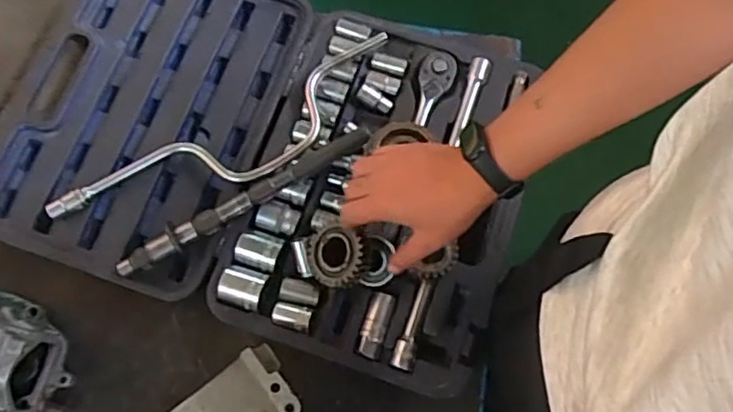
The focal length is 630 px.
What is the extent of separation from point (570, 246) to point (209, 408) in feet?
1.259

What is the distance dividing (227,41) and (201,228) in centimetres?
23.8

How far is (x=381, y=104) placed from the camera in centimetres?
69.3

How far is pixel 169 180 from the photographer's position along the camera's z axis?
0.695 m

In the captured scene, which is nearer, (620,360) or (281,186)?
(620,360)

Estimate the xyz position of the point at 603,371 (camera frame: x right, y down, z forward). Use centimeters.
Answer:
(11.0, 7.7, 29.2)

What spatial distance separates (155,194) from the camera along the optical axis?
27.34 inches

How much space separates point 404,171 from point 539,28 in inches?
67.23

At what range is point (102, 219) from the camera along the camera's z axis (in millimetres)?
673

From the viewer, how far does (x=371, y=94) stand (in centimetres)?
69.3

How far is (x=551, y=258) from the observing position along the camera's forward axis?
17.55 inches

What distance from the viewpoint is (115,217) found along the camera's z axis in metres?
0.673

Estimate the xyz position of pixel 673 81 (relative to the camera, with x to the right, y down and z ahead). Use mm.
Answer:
(212, -86, 435)

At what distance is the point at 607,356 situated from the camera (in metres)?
0.294

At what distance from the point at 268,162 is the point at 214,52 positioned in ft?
0.566

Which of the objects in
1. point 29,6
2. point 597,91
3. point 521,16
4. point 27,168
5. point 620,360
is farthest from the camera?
point 521,16

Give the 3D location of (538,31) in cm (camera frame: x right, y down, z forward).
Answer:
(56.3, -57.1, 206.5)

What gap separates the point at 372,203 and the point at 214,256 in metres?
0.197

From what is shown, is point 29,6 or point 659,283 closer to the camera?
point 659,283

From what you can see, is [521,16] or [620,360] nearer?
[620,360]

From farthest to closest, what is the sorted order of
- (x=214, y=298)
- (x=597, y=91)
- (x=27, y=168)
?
(x=27, y=168) > (x=214, y=298) > (x=597, y=91)

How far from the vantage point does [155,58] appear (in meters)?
0.746

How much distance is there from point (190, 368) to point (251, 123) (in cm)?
27.3
